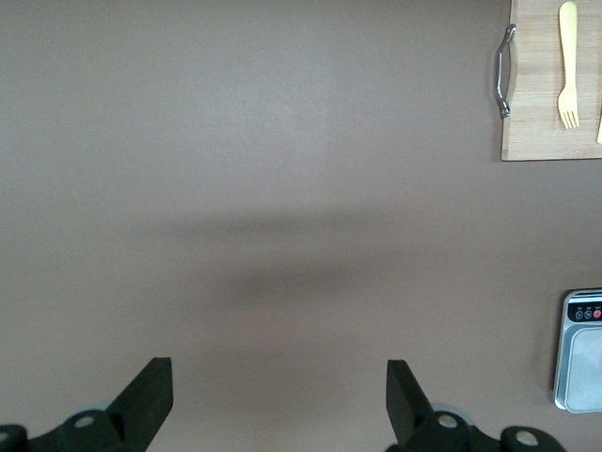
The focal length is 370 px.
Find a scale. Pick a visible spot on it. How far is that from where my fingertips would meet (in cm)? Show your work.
Where the fingertips would meet: at (281, 368), depth ≈ 16.4 cm
Scale: at (578, 383), depth ≈ 56.3 cm
Forward = object depth − fingertip depth = 56.3 − 16.4 = 39.9 cm
Right of the fingertips ≈ 43.7 cm
Down from the fingertips ≈ 17.7 cm
Total distance = √(forward² + right² + down²) = √(39.9² + 43.7² + 17.7²) = 61.8 cm
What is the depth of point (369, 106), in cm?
49.0
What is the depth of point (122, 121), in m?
0.472
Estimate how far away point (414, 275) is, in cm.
54.2
